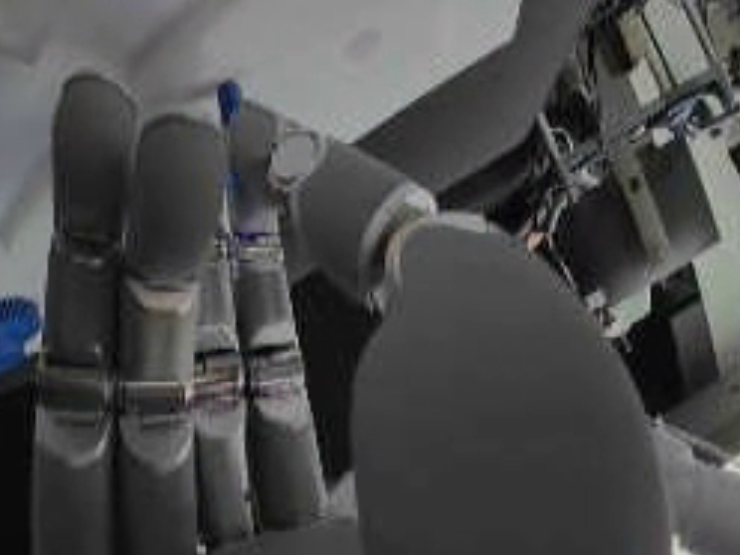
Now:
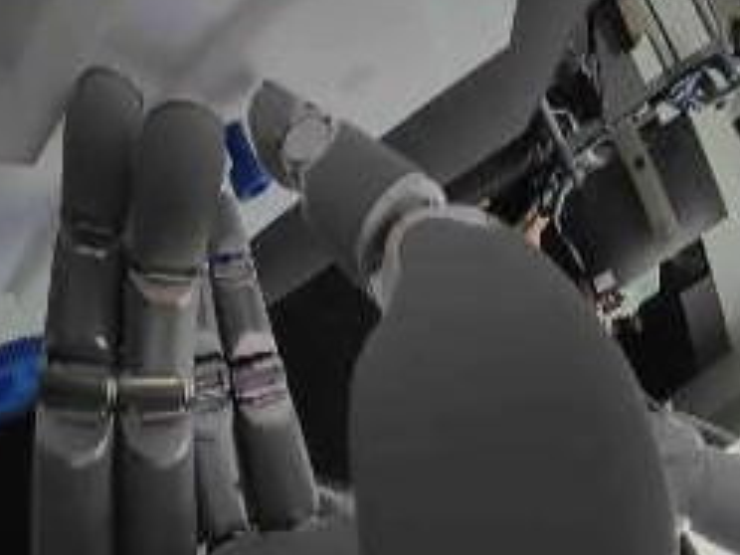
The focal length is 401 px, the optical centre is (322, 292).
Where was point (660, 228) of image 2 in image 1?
[653, 250]
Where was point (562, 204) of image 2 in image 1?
[556, 221]
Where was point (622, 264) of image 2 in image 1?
[614, 283]
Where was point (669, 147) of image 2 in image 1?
[665, 171]
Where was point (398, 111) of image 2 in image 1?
[402, 95]
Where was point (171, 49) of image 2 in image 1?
out of view
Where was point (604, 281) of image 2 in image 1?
[595, 300]
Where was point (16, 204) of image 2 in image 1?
[10, 135]
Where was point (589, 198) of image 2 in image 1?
[583, 216]
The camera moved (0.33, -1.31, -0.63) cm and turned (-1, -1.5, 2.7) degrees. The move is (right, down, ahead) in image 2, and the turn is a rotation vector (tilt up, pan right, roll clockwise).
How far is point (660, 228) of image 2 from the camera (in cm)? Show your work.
Same point in image 1: (653, 250)
Lens distortion: too large to triangulate
Estimated depth: about 87.9 cm
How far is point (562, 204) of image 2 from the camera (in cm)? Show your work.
Same point in image 1: (556, 221)
Lens distortion: too large to triangulate
Estimated depth: about 112.0 cm
